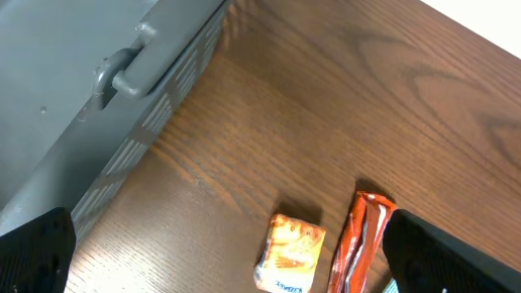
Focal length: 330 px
<question>Is the orange packet @ (286, 268) at a distance of less than 10 centimeters from the tips of the gripper fingers?</question>
<answer>nope</answer>
<question>How far left or right of the fingertips is the grey basket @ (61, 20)? I need it in cm. Reply in plain English.</question>
<answer>For the fingers to line up with the grey basket, the hand should shift 17.3 centimeters to the left.</answer>
<question>In the wrist image, what vertical offset does the grey basket have from the end effector's pointing axis? I need it in cm. Reply in plain English.</question>
<answer>Seen from the wrist camera, the grey basket sits off the gripper axis vertically, at 0.8 centimeters up.</answer>
<question>Please estimate how far the grey basket lies ahead of the gripper tips along its pointing axis. I need it in cm. Reply in plain English.</question>
<answer>Moving straight along its axis, the tool tip reaches the level of the grey basket after 27.6 centimeters.</answer>
